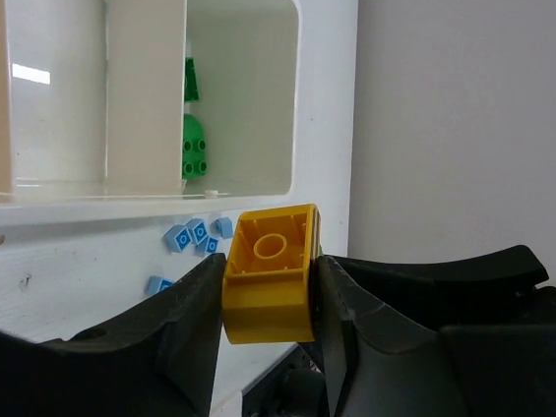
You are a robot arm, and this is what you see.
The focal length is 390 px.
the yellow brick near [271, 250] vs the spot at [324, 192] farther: the spot at [324, 192]
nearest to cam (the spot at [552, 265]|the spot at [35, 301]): the spot at [35, 301]
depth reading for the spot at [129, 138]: 233 mm
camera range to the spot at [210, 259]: 138 mm
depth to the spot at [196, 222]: 321 mm
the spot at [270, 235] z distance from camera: 156 mm
